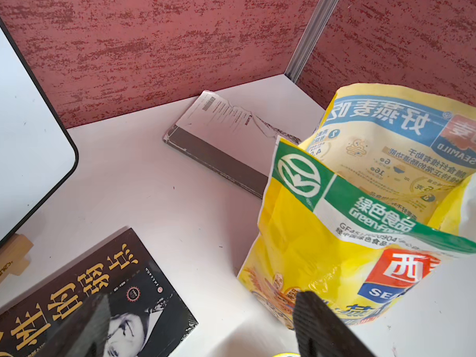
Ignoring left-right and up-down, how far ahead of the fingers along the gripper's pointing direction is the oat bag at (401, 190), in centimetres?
13.5 cm forward.
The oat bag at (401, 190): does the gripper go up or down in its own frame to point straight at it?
Down.
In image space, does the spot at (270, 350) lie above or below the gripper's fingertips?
Below.
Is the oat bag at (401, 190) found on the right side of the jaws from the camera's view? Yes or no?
Yes
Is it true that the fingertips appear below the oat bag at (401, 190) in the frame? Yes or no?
Yes.
